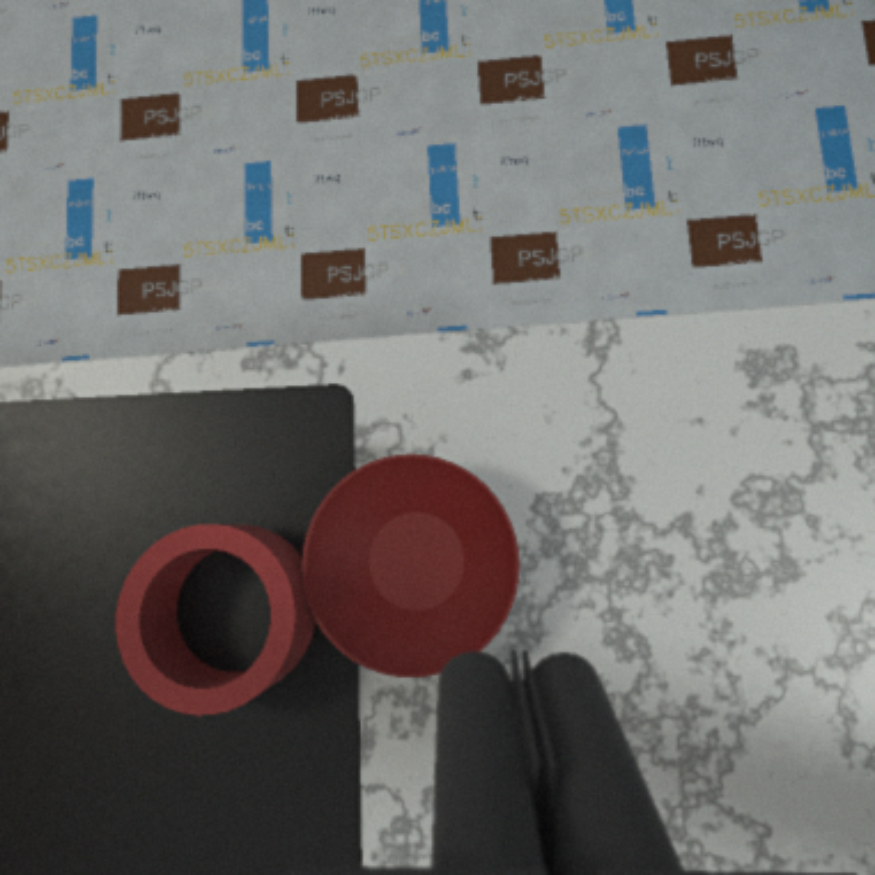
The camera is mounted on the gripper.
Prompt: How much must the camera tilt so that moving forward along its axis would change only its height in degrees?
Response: 9

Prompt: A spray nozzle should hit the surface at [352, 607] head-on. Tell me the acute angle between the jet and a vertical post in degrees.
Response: 43

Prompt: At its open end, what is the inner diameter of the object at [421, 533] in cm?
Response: 12.0

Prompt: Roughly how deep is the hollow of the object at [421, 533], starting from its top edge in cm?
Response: 3.0

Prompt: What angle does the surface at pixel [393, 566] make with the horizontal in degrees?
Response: 0

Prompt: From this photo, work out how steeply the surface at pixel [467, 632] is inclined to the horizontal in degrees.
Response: 45

